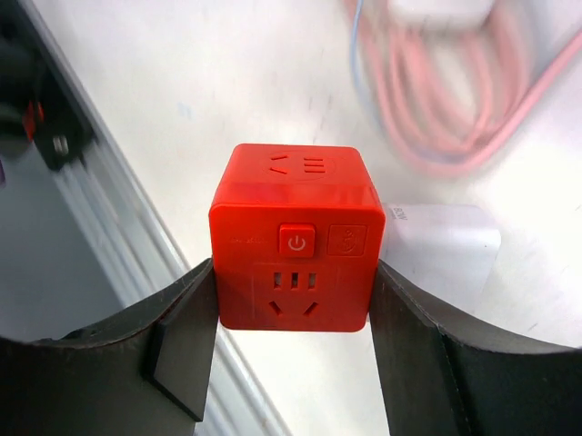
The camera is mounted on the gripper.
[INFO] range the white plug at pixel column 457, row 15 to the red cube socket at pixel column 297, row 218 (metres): 0.160
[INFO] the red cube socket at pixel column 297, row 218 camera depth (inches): 4.6
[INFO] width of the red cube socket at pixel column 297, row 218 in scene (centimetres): 5.7
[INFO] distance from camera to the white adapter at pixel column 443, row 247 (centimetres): 14.7
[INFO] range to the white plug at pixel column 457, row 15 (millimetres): 192
